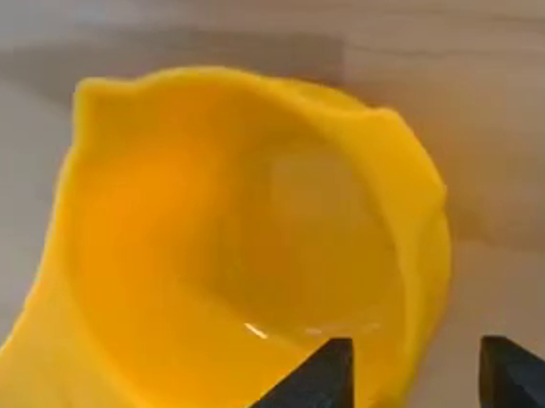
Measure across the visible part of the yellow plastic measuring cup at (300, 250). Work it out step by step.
Physical size: about 8.1 cm
Endpoints: (36, 282), (447, 233)
Apparent size = sqrt((447 - 36)^2 + (282 - 233)^2) = 414 px
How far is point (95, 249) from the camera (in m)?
0.121
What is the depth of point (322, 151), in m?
0.132
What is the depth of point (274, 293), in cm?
14.4
